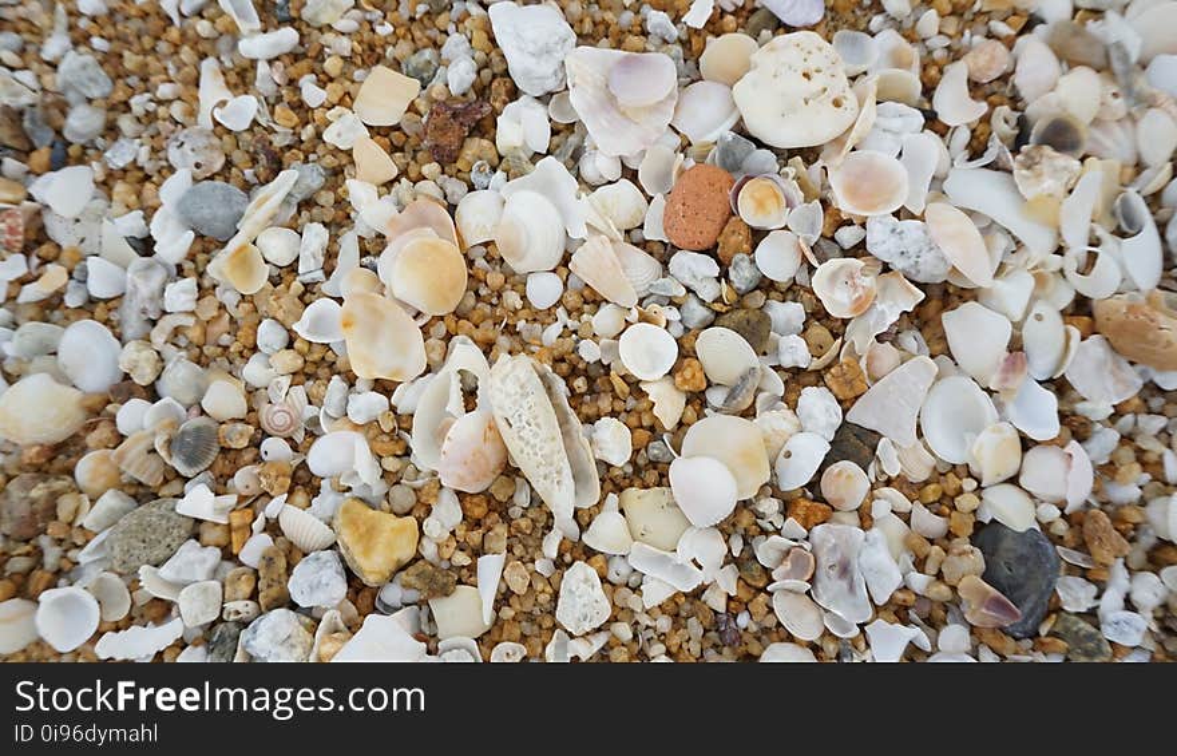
Say the depth of the white shell at (955,418).
Relative to the camera, the white shell at (955,418) sits at a depth of 32.0 centimeters.
Between the spot at (563,67) and the clam shell at (730,450), what's the distance?
The direct distance between the spot at (563,67) and the clam shell at (730,450) works out to 11.1 centimeters.
More than 60 centimeters between the camera and the gray stone at (1019,572)? Answer yes or no.
No
If I'm looking through this camera, how far away is the clam shell at (730,450)?
The z-distance from the camera to the clam shell at (730,450) is 31.3 centimeters.
